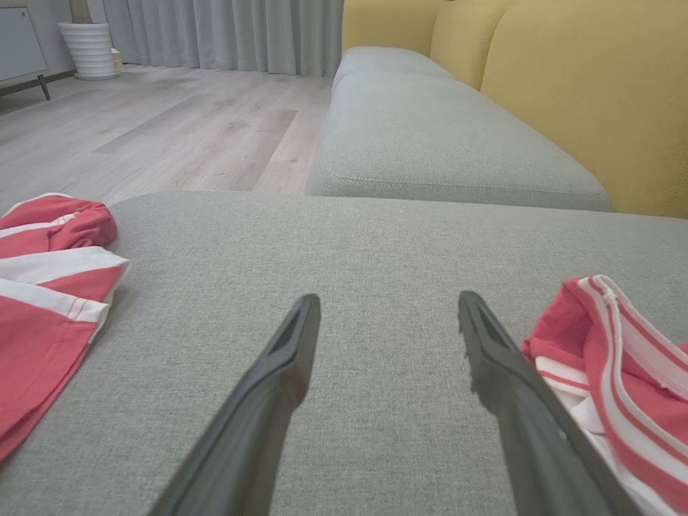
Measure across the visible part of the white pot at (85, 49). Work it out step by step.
True size ≈ 28.7 cm
Opposite edges: (70, 53), (111, 45)
Size in pixels = √((111 - 70)² + (53 - 45)²) = 42 px
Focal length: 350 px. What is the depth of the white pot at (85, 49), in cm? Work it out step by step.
Distance from the camera = focal length · true size / size in pixels = 350 · 28.7 / 42 = 239.2 cm
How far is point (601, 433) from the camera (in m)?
0.156
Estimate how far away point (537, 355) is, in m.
0.189
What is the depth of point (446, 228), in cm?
37.0
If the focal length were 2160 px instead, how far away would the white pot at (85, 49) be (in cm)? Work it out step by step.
Distance from the camera = focal length · true size / size in pixels = 2160 · 28.7 / 42 = 1476.0 cm
